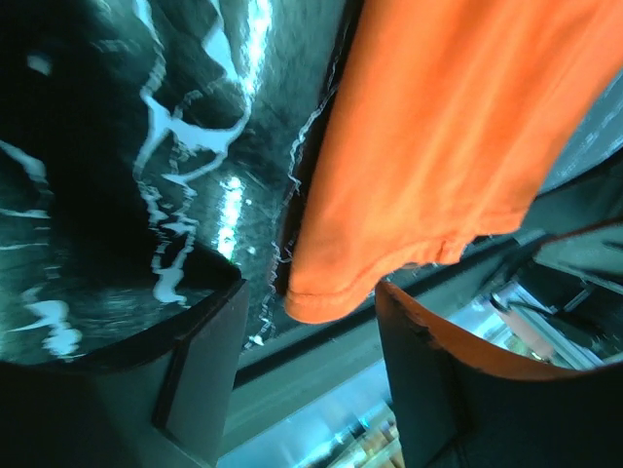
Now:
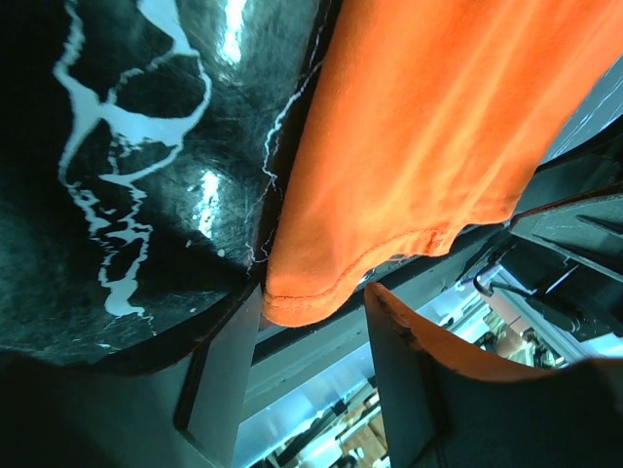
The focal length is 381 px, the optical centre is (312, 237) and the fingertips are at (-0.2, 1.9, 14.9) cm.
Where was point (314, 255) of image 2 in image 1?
[332, 255]
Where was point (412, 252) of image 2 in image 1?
[424, 259]
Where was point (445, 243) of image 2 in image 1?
[454, 251]
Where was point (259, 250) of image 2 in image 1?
[283, 250]
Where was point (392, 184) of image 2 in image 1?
[402, 193]
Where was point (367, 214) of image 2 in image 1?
[380, 220]
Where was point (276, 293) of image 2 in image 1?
[298, 290]
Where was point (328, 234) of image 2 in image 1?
[345, 236]
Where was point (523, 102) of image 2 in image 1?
[517, 119]
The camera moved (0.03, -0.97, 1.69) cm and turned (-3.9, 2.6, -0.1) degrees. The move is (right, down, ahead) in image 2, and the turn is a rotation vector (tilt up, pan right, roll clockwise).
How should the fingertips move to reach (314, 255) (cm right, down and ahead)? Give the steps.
Same point in image 1: (332, 255)
Lens distortion: small
With the camera's turn undone = (332, 255) rotated by (3.9, -2.6, 0.1) degrees = (315, 229)
Parallax in y = 229 - 255 = -26 px
Pixels from centre = 229 - 237 = -8 px
Depth = (focal length · move down - pixels from centre · move ahead) / parallax = (381 · (-0.97) - (-8) · 1.69) / (-26) = (-369.57 - (-13.52)) / (-26) = -356.05 / (-26) = 13.7 cm
Right of the camera = (x - centre x) · depth / focal length = (314 - 312) · 13.7 / 381 = 0.1 cm
Down from the camera = (y - centre y) · depth / focal length = (255 - 237) · 13.7 / 381 = 0.6 cm
Offset = (right, down, depth) - fingertips = (0.1, 0.6, 13.7) - (-0.2, 1.9, 14.9) = (0.3, -1.3, -1.2) cm
If I closed now, would that point be between the fingertips? maybe
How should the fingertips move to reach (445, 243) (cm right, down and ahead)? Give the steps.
Same point in image 1: (454, 251)
Lens distortion: small
With the camera's turn undone = (454, 251) rotated by (3.9, -2.6, 0.1) degrees = (435, 225)
Parallax in y = 225 - 243 = -18 px
Pixels from centre = 225 - 237 = -12 px
Depth = (focal length · move down - pixels from centre · move ahead) / parallax = (381 · (-0.97) - (-12) · 1.69) / (-18) = (-369.57 - (-20.28)) / (-18) = -349.29 / (-18) = 19.4 cm
Right of the camera = (x - centre x) · depth / focal length = (445 - 312) · 19.4 / 381 = 6.8 cm
Down from the camera = (y - centre y) · depth / focal length = (243 - 237) · 19.4 / 381 = 0.3 cm
Offset = (right, down, depth) - fingertips = (6.8, 0.3, 19.4) - (-0.2, 1.9, 14.9) = (7.0, -1.6, 4.5) cm
If I closed now, would that point be between the fingertips? no
